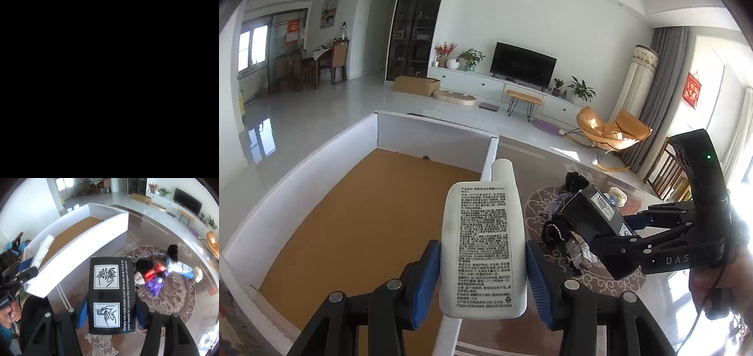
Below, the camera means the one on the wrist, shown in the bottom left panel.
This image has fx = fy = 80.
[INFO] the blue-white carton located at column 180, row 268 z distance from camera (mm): 238
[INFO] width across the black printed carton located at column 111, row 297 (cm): 5.9
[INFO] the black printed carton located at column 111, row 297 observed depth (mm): 99
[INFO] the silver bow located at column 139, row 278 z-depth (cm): 22.0
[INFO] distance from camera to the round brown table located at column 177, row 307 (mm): 200
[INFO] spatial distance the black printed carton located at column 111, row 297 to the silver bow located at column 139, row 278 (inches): 5.7
